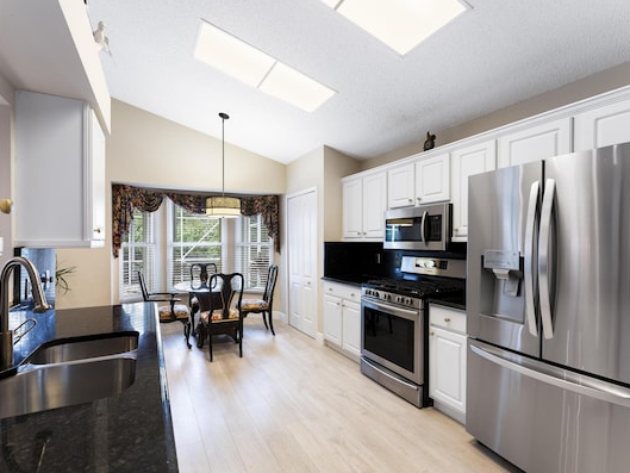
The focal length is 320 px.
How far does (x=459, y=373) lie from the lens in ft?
7.80

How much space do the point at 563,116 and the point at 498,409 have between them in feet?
5.98

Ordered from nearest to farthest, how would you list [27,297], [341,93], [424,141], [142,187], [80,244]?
[80,244]
[27,297]
[341,93]
[424,141]
[142,187]

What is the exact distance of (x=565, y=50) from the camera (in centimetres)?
215

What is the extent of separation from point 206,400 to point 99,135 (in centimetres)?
217

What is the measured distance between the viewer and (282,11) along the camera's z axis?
2.14 m

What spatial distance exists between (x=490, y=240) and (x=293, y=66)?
201 cm

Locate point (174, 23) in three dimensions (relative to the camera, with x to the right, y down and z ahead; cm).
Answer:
(-110, -165, 243)

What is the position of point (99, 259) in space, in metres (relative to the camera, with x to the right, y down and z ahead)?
(-2.81, 0.30, 3.93)

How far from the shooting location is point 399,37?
229 cm

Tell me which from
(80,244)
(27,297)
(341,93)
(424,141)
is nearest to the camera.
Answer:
(80,244)

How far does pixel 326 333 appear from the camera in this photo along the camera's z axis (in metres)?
4.03

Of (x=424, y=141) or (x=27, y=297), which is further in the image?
(x=424, y=141)

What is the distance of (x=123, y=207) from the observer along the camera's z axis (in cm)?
428

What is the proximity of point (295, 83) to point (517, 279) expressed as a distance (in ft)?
8.22

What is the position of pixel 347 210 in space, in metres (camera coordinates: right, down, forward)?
(0.39, -0.33, 4.11)

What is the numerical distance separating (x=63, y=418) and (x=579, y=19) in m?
2.92

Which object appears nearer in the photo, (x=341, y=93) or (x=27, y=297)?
(x=27, y=297)

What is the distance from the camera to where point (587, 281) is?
1613mm

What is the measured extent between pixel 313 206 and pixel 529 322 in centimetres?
294

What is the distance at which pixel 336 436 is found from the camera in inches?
86.8

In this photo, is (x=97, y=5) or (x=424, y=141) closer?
(x=97, y=5)

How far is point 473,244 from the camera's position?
2.14 meters
